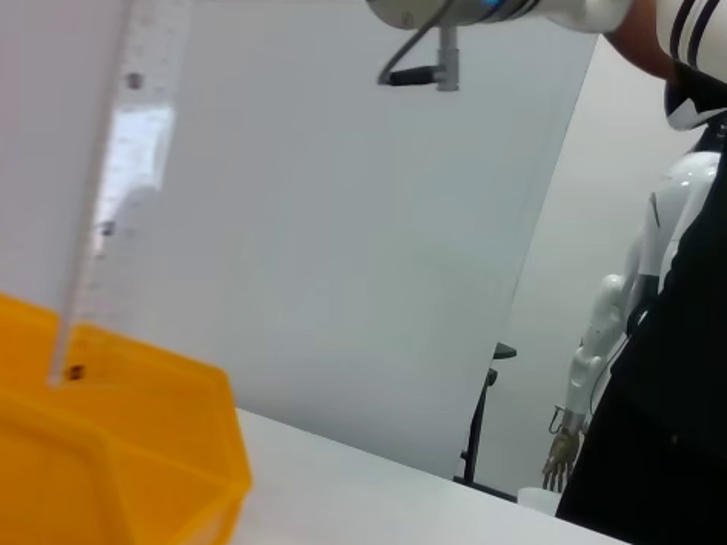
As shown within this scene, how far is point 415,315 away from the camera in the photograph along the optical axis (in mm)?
863

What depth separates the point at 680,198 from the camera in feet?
6.72

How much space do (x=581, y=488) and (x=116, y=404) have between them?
0.79 m

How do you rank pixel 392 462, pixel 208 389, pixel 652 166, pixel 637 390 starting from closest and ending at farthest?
pixel 208 389 < pixel 392 462 < pixel 637 390 < pixel 652 166

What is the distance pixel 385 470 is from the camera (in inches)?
31.57

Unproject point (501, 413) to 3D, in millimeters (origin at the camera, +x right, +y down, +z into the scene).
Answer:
(408, 418, 2734)

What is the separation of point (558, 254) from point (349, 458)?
195.9 cm

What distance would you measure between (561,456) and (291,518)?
1959 millimetres

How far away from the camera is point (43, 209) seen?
0.80 meters

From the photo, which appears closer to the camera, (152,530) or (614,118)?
(152,530)

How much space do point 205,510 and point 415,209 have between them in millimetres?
422

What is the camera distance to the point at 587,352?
2.42 meters

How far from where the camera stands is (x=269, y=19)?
2.753ft

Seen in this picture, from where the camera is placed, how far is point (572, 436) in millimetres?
2475

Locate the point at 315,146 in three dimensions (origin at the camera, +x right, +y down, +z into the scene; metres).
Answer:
(-0.043, -0.113, 0.849)

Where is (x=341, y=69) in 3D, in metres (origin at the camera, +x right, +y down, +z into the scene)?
(-0.019, -0.180, 0.840)

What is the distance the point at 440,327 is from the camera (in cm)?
86.4

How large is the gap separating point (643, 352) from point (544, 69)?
0.42 m

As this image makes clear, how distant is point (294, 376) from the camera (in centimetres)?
87.7

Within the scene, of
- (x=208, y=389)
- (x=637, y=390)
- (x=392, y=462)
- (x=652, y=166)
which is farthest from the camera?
(x=652, y=166)

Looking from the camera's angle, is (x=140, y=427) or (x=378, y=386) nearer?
(x=140, y=427)

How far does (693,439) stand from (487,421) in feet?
5.71
